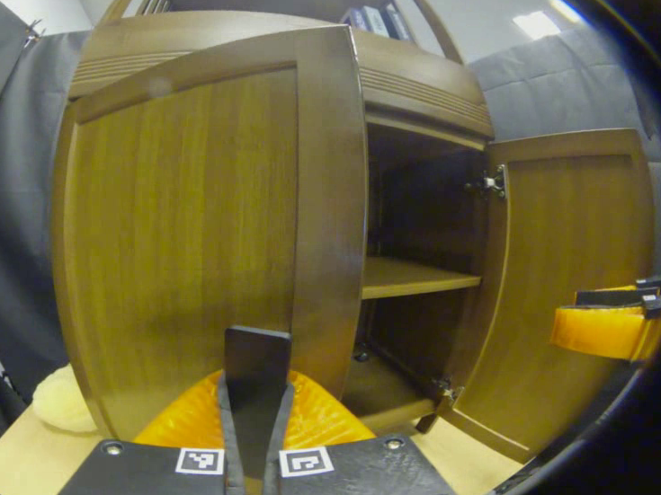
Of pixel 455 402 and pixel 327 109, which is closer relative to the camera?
pixel 327 109

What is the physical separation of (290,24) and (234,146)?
229mm

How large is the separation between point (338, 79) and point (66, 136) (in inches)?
8.02

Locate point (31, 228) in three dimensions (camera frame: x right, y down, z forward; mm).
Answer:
(-654, -43, 374)

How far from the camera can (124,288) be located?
0.457 feet

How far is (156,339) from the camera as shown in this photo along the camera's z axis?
0.139 metres

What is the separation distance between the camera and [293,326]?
13.5 centimetres

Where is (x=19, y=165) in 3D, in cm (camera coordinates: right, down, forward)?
(-70.7, -22.4, 34.0)

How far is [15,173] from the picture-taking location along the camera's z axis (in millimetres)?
336

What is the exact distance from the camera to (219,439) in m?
0.073

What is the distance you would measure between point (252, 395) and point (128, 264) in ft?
0.365

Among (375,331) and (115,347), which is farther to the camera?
(375,331)

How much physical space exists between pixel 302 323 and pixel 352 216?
0.204ft

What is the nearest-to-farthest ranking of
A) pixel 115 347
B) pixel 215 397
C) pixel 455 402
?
pixel 215 397, pixel 115 347, pixel 455 402

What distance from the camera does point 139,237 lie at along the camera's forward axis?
135 millimetres

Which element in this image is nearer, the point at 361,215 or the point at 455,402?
the point at 361,215

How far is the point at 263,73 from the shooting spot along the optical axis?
0.118 m

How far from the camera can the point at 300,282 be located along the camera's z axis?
13.3cm

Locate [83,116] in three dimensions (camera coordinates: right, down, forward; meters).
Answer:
(-0.174, -0.114, 0.131)

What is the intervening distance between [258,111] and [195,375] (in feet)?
0.553

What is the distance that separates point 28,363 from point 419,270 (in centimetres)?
92.7

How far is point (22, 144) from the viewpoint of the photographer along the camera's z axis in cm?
33.7

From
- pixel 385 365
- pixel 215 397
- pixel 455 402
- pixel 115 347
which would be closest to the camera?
pixel 215 397
